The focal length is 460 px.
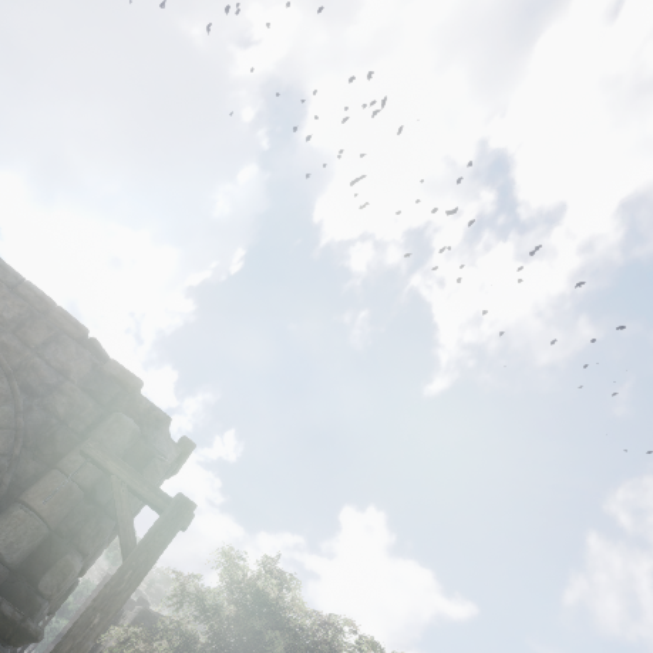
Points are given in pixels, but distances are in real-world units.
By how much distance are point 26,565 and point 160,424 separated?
9.02 ft

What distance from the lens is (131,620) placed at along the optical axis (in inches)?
727

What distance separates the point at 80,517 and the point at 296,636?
10.3m

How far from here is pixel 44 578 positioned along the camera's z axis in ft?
17.9

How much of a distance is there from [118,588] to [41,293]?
5.59 meters

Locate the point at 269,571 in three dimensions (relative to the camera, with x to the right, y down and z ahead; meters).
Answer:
(-2.18, 9.23, 16.04)

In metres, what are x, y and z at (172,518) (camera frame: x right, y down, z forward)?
(-1.79, 2.24, 4.92)

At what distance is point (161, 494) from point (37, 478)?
2527 millimetres

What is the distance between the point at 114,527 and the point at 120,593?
2.58 metres

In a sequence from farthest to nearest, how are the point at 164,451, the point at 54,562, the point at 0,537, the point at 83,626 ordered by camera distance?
the point at 164,451, the point at 54,562, the point at 0,537, the point at 83,626

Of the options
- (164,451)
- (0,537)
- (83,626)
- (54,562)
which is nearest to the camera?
(83,626)

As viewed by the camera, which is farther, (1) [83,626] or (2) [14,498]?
(2) [14,498]

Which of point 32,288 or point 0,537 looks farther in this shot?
point 32,288

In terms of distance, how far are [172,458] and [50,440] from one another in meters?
2.00

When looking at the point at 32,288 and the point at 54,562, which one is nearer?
the point at 54,562

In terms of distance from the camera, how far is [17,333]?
7.21 meters

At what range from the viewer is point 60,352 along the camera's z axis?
24.2 feet

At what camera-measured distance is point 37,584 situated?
541 cm

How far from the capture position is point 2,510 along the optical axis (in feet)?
18.8

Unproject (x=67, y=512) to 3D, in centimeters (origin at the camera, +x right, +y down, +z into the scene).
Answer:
(-372, 269, 599)

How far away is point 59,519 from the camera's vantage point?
230 inches

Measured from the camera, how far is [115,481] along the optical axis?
4.95 meters

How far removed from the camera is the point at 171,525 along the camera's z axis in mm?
4863
